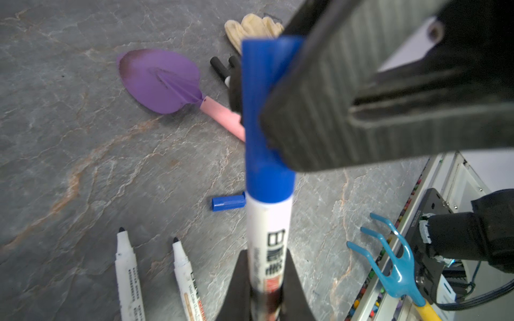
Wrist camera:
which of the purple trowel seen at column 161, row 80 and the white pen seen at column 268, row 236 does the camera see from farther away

The purple trowel, by depth.

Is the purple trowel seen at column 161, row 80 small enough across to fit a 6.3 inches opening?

Yes.

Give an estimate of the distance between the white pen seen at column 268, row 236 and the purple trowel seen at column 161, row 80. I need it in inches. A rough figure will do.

roughly 8 inches

